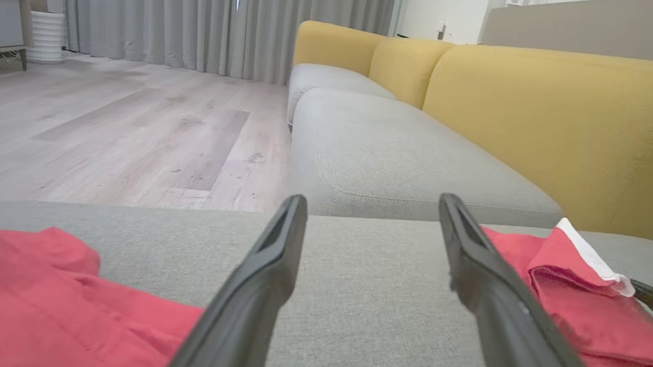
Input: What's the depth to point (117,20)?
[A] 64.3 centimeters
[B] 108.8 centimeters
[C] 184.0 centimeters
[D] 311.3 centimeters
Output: [D] 311.3 centimeters
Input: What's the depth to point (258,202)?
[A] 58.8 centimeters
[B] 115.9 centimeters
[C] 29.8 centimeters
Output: [B] 115.9 centimeters
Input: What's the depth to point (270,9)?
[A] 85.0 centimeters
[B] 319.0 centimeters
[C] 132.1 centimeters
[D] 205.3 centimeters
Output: [B] 319.0 centimeters
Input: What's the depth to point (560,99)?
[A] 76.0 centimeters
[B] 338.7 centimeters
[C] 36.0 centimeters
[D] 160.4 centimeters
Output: [A] 76.0 centimeters
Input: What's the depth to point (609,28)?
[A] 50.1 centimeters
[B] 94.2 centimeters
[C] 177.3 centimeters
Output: [B] 94.2 centimeters
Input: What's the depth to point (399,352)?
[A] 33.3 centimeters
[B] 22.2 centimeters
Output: [B] 22.2 centimeters
